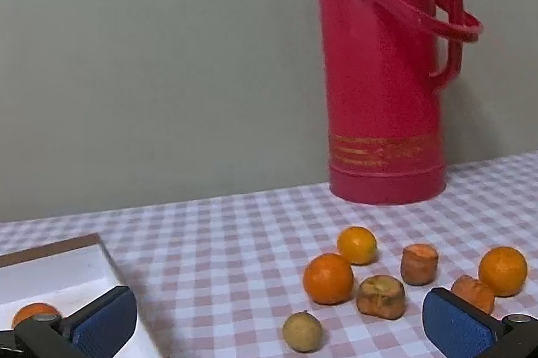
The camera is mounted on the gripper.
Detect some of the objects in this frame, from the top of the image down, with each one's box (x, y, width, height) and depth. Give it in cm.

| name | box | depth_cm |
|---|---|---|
| orange fruit | [336, 226, 41, 40] | 37.2 |
| orange fruit | [478, 246, 50, 51] | 29.1 |
| orange fruit | [303, 253, 51, 51] | 31.6 |
| orange fruit | [451, 275, 44, 39] | 27.4 |
| green round fruit | [282, 311, 42, 42] | 26.5 |

